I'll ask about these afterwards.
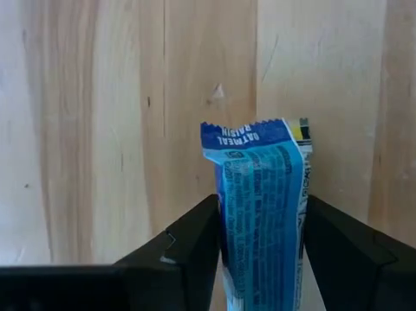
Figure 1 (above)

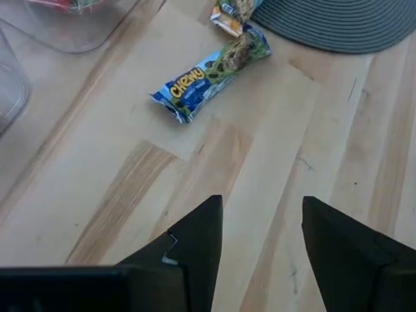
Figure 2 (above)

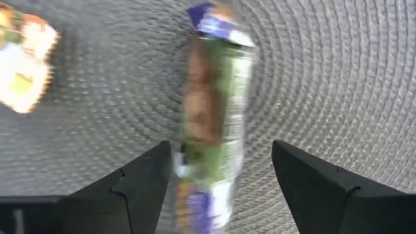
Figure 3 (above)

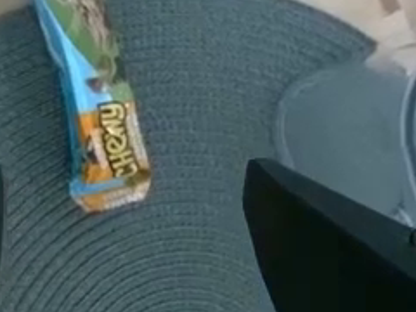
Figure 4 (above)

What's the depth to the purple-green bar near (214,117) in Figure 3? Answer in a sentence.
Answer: The picture puts the purple-green bar near (214,117) in Figure 3 at a depth of 107 millimeters.
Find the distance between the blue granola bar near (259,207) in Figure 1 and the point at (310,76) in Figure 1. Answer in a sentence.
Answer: A straight line from the blue granola bar near (259,207) in Figure 1 to the point at (310,76) in Figure 1 would be 51 millimeters long.
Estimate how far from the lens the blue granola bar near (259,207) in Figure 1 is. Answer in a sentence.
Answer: In camera coordinates, the blue granola bar near (259,207) in Figure 1 has a depth of 84 millimeters.
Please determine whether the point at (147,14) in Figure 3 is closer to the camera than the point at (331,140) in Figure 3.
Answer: yes
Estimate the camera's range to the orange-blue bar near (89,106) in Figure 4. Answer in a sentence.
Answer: The camera sees the orange-blue bar near (89,106) in Figure 4 at a depth of 230 millimeters.
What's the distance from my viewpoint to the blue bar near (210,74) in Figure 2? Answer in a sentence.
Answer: From where the picture was taken, the blue bar near (210,74) in Figure 2 is about 244 millimeters away.
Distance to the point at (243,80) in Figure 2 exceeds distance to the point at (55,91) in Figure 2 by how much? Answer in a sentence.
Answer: The depth of the point at (243,80) in Figure 2 exceeds that of the point at (55,91) in Figure 2 by 38 millimeters.
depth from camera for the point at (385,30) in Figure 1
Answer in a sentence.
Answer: The distance between the lens and the point at (385,30) in Figure 1 is 91 millimeters.
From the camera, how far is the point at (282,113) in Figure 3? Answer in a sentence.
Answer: The estimated depth of the point at (282,113) in Figure 3 from the camera is 124 millimeters.
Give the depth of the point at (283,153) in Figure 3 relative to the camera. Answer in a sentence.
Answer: The point at (283,153) in Figure 3 has a depth from the camera of 94 millimeters.
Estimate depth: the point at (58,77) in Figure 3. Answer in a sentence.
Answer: The point at (58,77) in Figure 3 is at a depth of 111 millimeters.
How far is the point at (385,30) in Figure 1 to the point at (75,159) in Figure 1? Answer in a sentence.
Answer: The point at (385,30) in Figure 1 and the point at (75,159) in Figure 1 are 125 millimeters apart.
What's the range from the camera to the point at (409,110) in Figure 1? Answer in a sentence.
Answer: The distance from the camera to the point at (409,110) in Figure 1 comes out to 95 millimeters.
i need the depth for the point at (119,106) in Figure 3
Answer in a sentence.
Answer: The range from the camera to the point at (119,106) in Figure 3 is 117 millimeters.
